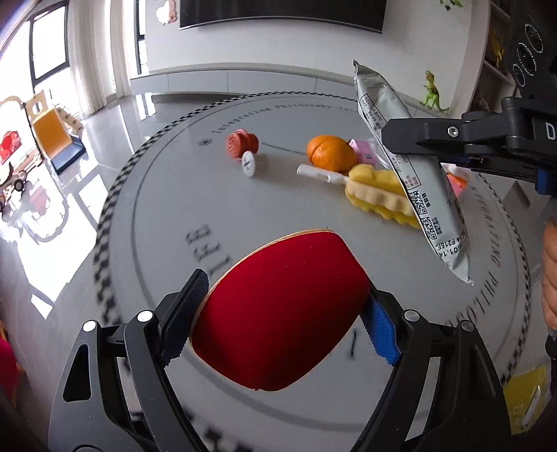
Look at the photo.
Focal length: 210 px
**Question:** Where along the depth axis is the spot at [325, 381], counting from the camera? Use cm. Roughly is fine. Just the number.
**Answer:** 12

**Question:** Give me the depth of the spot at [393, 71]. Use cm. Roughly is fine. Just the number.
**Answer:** 102

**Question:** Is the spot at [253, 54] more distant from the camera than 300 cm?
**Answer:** No

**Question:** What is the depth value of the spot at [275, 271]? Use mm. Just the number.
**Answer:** 85

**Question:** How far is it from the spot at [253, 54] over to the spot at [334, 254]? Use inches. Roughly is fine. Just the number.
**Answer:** 70

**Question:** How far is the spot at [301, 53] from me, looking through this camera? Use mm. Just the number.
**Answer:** 1170

